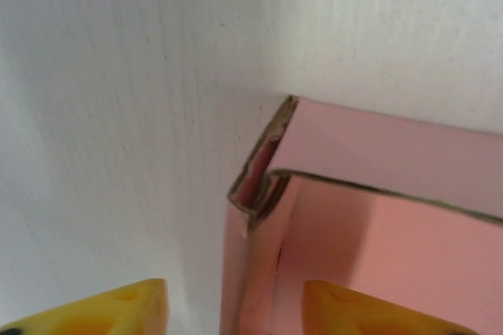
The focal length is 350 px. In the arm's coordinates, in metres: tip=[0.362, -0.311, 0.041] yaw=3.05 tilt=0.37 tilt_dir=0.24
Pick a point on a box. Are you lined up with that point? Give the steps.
Box: pixel (391, 247)
Spot straight below the gripper: (260, 238)
Offset right in the picture ~ 0.037 m
Offset up in the picture ~ 0.008 m, after correcting for the viewing angle (in raw pixels, the point is below the landing spot)
Picture right, in the arm's axes = (cos(yaw), sin(yaw)) = (cos(3.05), sin(3.05)) = (-0.996, 0.091)
Picture up, in the arm's axes = (-sin(yaw), cos(yaw)) = (-0.091, -0.996)
Move = offset right * picture right + offset up * picture up = 0.037 * (-0.996, 0.091) + 0.008 * (-0.091, -0.996) = (-0.038, -0.005) m
Goal = tip + move = (0.362, -0.311) + (-0.038, -0.005) = (0.324, -0.316) m
Distance to move = sqrt((-0.038)**2 + (-0.005)**2) = 0.038 m
Lined up (within 0.02 m)? 0.038 >= 0.02, so no
